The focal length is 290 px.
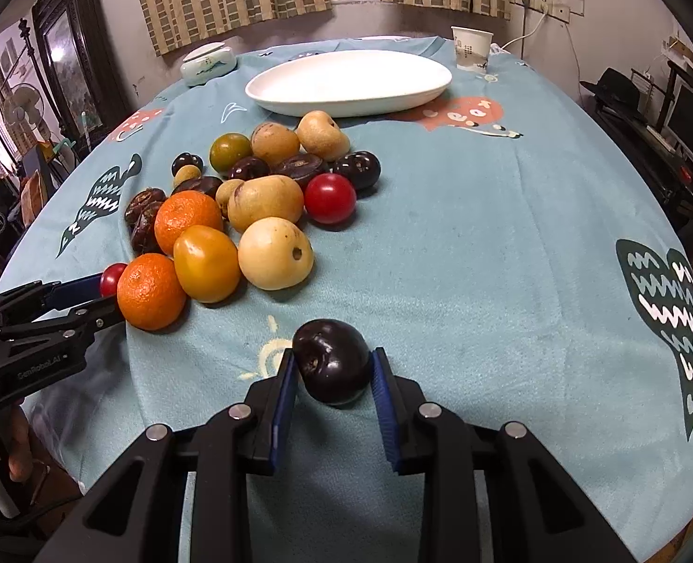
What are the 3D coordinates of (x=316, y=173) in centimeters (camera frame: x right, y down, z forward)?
(-1.9, -7.2, 18.1)

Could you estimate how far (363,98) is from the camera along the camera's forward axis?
0.217 metres

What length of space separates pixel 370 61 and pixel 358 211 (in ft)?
1.116

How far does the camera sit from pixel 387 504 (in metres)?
0.087

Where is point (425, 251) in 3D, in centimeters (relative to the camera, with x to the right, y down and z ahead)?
(4.5, -1.7, 15.7)

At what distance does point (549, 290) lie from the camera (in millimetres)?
131

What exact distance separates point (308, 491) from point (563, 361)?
0.429 ft

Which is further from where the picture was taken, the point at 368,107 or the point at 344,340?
the point at 368,107

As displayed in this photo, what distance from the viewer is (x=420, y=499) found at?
8.7 centimetres

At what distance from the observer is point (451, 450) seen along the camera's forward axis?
0.193 feet

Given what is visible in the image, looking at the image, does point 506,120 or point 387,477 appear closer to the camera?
point 387,477

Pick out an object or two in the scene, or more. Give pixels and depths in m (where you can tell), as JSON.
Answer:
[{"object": "dark plum", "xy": [335, 352], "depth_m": 0.104}, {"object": "paper cup", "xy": [471, 48]}, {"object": "empty white oval plate", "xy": [350, 83], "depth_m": 0.320}, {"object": "lidded ceramic jar", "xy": [209, 64], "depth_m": 0.445}]

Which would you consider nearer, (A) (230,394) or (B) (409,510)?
(B) (409,510)

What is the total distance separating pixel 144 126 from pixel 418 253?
1.751 ft

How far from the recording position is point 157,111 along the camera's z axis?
42.0cm

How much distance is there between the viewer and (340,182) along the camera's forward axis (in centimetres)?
16.1

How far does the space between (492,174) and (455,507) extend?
21.5 centimetres

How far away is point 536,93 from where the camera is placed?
28.6 cm
